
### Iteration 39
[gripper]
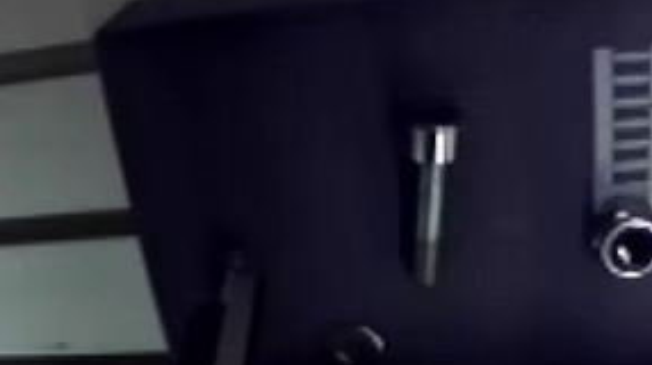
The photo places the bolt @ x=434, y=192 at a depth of 21.9 cm.
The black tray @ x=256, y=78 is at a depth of 22.0 cm.
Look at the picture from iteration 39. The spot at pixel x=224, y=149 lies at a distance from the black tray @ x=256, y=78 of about 2.1 cm.

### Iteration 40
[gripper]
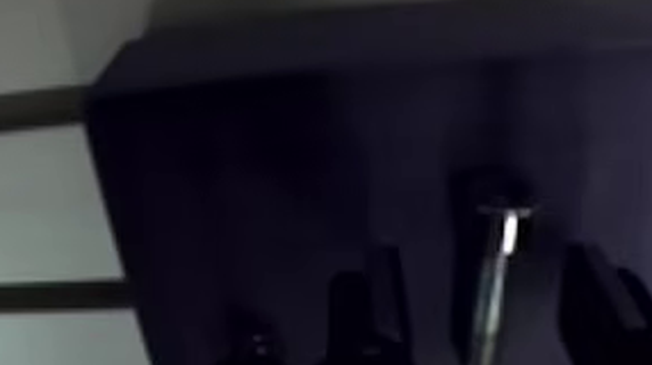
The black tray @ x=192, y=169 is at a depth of 18.3 cm.
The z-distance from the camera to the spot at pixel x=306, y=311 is 19.9 cm.

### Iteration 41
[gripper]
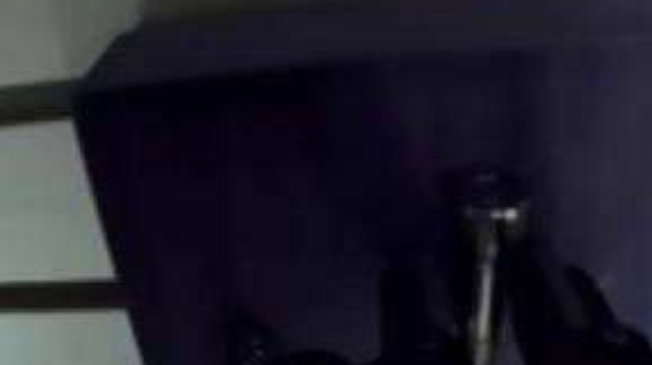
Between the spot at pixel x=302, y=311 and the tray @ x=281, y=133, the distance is 4.3 cm.

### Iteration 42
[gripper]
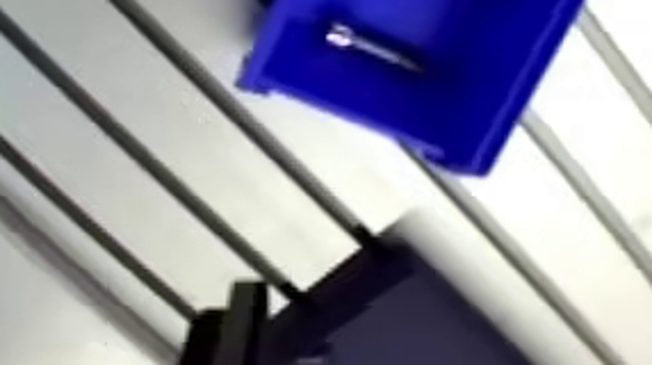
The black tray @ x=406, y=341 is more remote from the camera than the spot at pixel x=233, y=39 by 6.6 cm.
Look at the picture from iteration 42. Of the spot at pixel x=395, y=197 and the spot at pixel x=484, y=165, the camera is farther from the spot at pixel x=395, y=197.
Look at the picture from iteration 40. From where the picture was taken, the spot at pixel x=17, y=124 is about 19.1 cm away.
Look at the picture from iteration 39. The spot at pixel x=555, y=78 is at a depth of 21.5 cm.
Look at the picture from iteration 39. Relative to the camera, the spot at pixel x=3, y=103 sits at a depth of 23.3 cm.
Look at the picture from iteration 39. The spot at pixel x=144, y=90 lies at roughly 21.0 cm from the camera.
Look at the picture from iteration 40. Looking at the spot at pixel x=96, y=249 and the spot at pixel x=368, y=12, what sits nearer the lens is the spot at pixel x=368, y=12.
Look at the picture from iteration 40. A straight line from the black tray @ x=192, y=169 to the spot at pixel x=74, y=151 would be 3.0 cm long.
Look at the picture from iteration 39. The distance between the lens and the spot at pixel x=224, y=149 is 22.9 cm.
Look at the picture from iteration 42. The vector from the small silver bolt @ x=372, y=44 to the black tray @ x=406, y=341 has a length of 16.3 cm.
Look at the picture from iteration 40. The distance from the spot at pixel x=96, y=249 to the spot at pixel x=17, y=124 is 3.5 cm.
